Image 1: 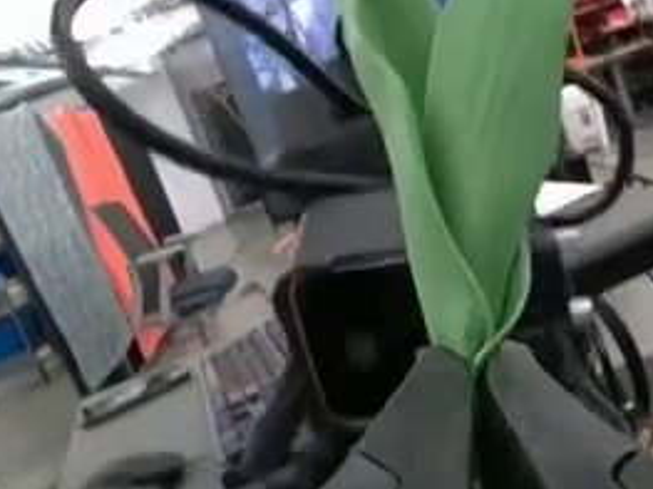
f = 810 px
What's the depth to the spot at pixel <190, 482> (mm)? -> 796 millimetres
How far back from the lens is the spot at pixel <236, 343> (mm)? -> 1127 millimetres
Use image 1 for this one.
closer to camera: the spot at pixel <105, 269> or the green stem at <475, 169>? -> the green stem at <475, 169>
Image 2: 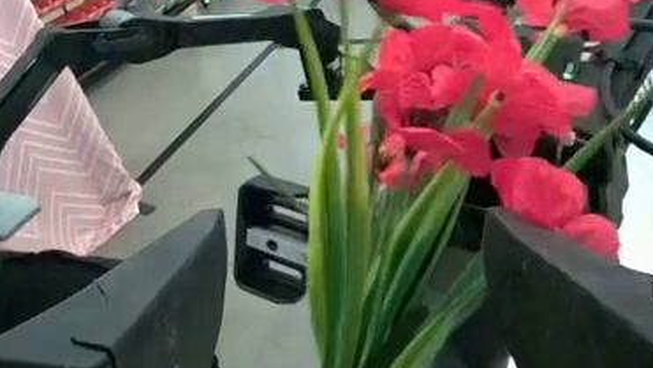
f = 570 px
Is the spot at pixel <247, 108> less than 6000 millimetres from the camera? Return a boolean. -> true
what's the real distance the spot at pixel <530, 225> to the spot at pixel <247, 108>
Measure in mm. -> 2897 millimetres
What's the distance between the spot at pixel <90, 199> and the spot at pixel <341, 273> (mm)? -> 2268 millimetres
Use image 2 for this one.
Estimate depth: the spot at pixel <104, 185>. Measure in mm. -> 2273 millimetres
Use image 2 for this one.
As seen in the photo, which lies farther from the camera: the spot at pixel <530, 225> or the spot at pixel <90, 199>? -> the spot at pixel <90, 199>
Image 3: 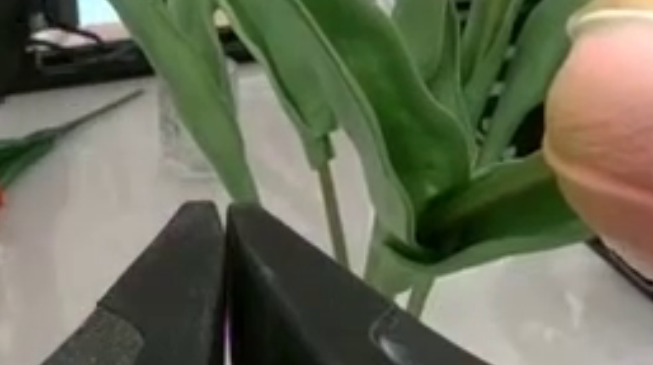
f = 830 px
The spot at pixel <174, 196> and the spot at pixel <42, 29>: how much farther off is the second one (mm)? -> 242 millimetres
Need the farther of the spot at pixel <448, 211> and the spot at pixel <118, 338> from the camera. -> the spot at pixel <448, 211>
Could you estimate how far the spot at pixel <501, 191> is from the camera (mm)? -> 143 millimetres
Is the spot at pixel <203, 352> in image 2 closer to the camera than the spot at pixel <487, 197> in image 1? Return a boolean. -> true
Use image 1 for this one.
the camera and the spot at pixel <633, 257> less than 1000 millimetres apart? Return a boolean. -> true
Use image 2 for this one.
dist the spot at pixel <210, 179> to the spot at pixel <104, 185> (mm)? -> 429 millimetres
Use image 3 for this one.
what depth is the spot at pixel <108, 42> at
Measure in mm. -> 844 millimetres
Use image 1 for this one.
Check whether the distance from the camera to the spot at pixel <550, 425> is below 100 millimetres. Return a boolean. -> true
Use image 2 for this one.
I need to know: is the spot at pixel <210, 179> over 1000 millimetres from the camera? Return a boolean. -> true
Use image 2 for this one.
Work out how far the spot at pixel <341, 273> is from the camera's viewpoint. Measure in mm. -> 150 millimetres
